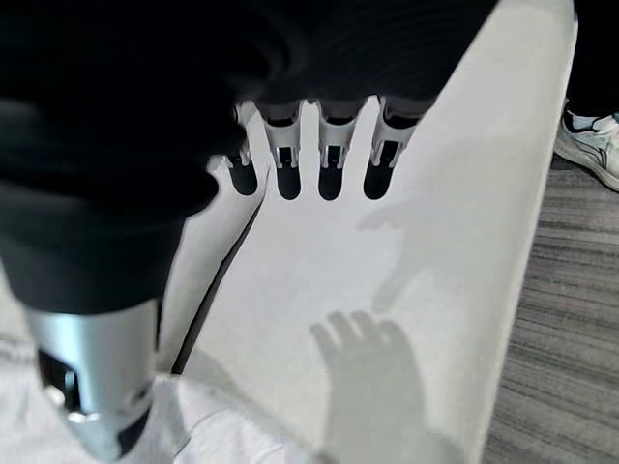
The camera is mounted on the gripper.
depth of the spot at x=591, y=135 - 55.2 centimeters
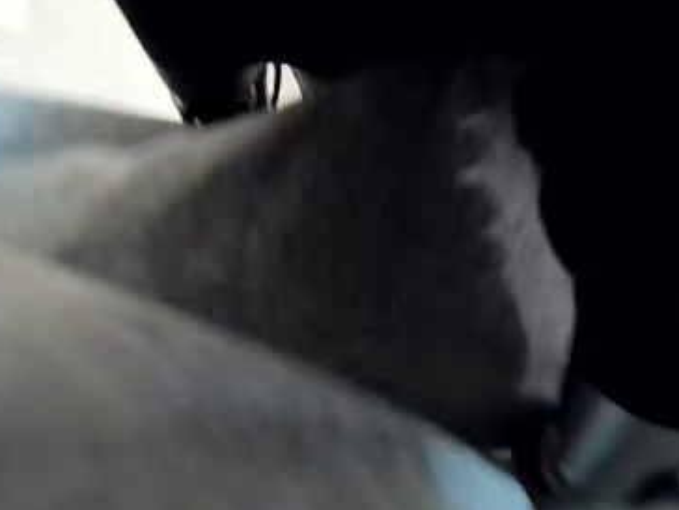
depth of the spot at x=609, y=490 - 9.4 centimeters
